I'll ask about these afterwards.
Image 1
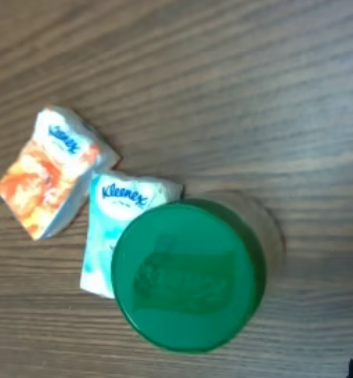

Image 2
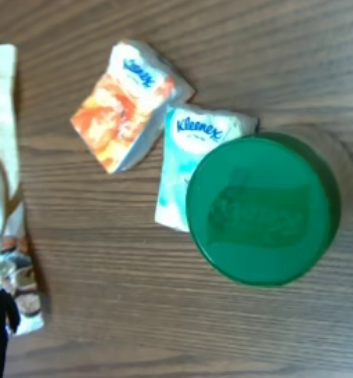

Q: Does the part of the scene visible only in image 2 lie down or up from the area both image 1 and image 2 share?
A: Down.
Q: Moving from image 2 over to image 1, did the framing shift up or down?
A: Up.
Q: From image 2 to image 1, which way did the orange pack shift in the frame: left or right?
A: Left.
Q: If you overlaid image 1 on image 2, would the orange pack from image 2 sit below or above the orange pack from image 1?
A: Above.
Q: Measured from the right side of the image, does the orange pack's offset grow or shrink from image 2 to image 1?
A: Grow.
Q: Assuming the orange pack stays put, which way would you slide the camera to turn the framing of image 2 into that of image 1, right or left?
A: Right.
